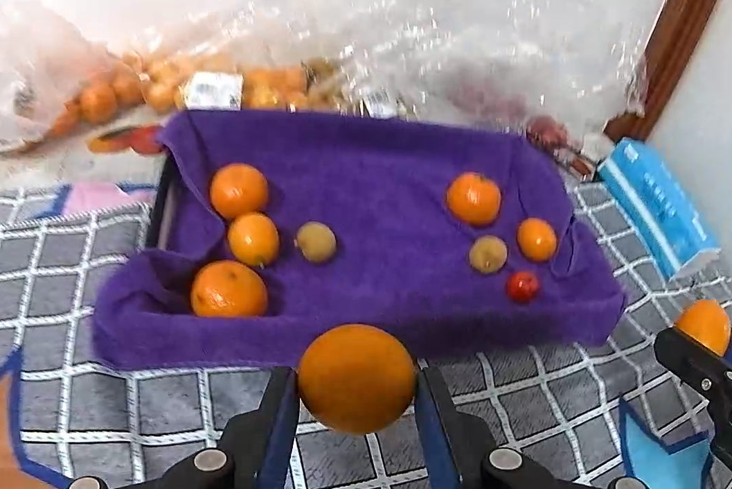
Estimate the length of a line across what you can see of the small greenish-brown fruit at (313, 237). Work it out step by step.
Physical span ≈ 2.8 cm
Edge pixels: (305, 224), (328, 260)
Span in the image = √((328 - 305)² + (260 - 224)²) = 43 px
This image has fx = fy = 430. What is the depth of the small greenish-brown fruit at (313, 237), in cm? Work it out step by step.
Distance = focal length · physical span / span in the image = 430 · 2.8 / 43 = 28.0 cm
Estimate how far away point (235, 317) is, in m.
0.207
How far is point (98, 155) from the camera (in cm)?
31.0
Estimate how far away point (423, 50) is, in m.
0.354
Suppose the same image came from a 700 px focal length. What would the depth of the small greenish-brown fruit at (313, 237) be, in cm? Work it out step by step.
Distance = focal length · physical span / span in the image = 700 · 2.8 / 43 = 45.6 cm
